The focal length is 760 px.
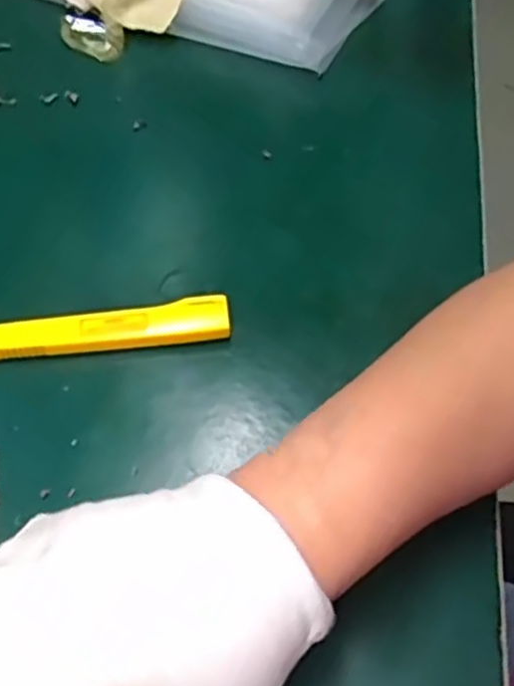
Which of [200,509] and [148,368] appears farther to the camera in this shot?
[148,368]

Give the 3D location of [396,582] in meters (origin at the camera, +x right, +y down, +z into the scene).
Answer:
(0.056, 0.094, 0.300)

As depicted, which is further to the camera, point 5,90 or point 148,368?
point 5,90

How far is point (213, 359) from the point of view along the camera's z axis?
361 millimetres

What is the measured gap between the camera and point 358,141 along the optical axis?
44.9cm

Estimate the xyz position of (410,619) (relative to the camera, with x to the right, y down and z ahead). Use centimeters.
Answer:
(6.0, 10.5, 29.2)

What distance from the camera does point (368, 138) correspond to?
1.492 feet

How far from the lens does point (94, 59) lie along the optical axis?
47.6 centimetres

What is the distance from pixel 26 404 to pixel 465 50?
1.286ft

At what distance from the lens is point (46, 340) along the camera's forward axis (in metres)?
0.355

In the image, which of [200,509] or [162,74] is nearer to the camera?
[200,509]

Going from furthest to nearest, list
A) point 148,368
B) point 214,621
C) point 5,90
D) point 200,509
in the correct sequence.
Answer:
point 5,90
point 148,368
point 200,509
point 214,621

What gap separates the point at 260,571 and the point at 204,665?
0.095 ft

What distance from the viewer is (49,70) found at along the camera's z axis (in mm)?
475

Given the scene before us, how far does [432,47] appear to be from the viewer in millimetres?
517

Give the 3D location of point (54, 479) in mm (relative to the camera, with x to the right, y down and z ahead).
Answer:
(-84, 56, 327)

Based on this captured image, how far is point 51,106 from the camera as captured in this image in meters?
0.462

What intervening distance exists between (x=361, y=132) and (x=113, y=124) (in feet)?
0.491

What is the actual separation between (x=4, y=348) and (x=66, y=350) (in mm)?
27

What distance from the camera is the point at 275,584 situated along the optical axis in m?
0.223

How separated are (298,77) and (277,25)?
0.131ft

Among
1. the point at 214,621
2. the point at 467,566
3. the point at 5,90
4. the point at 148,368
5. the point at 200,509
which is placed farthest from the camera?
the point at 5,90

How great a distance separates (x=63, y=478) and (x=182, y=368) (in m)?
0.071
